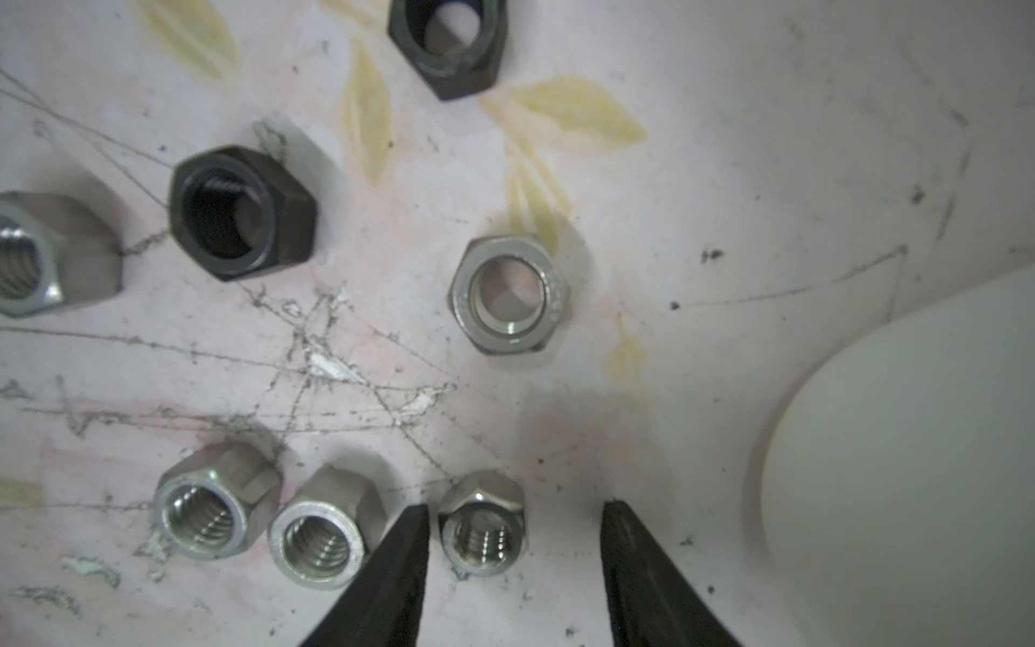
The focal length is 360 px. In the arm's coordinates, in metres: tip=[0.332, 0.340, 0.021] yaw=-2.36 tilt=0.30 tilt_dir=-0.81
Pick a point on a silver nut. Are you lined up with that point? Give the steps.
Silver nut: pixel (325, 531)
Spot straight below the gripper: (514, 525)
Gap right in the image: about -0.051 m
Gap up in the image: about -0.003 m
Image right, in the arm's axes = (cos(yaw), sin(yaw)) = (cos(-2.36), sin(-2.36)) = (-0.710, -0.704)
Image up, in the arm's axes = (-sin(yaw), cos(yaw)) = (0.704, -0.710)
Move = gap right * image right + gap up * image up = -0.051 * (-0.710, -0.704) + (-0.003) * (0.704, -0.710) = (0.034, 0.038) m
Target = tip + move = (0.332, 0.340) + (0.034, 0.038) = (0.366, 0.378) m
Distance to move = sqrt(0.034^2 + 0.038^2) = 0.051 m
Lined up (within 0.02 m)? 0.051 >= 0.02, so no
